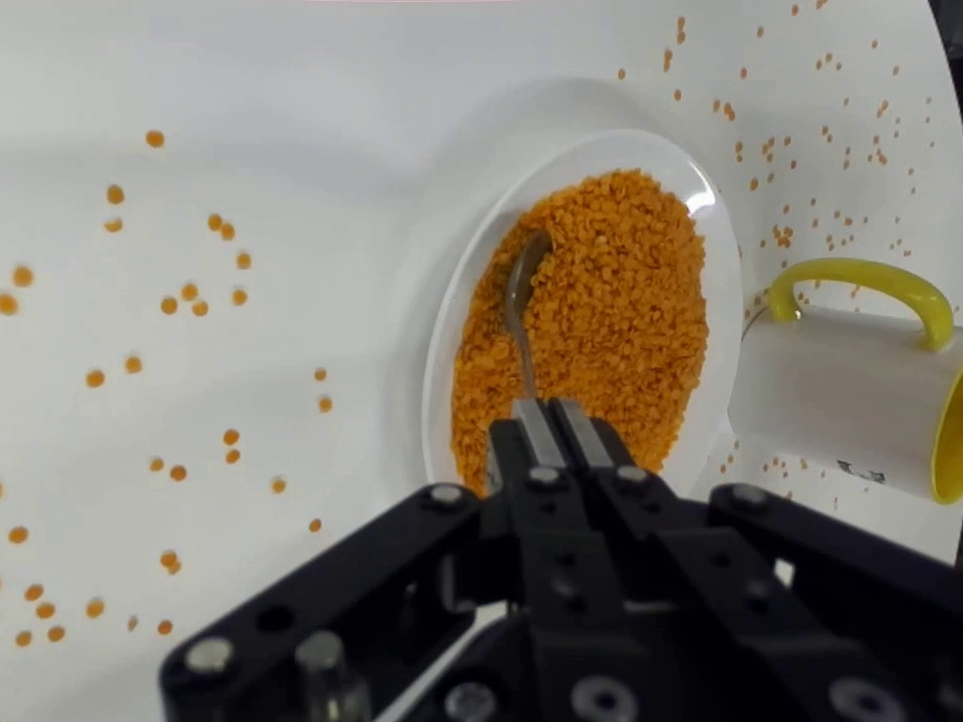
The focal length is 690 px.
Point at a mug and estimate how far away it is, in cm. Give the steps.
Pixel: (875, 394)
Edges: (842, 469), (909, 273)
Size in pixels = sqrt((909 - 842)**2 + (469 - 273)**2) = 207 px
Physical size ~ 9.6 cm
Distance from the camera = focal length * physical size / size in pixels = 690 * 9.6 / 207 = 32.0 cm
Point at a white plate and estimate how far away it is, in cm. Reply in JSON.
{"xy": [616, 148], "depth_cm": 25.6}
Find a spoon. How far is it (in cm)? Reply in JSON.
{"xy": [536, 249], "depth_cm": 24.6}
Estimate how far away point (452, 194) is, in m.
0.235
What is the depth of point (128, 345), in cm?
18.4
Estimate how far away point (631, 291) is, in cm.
26.4
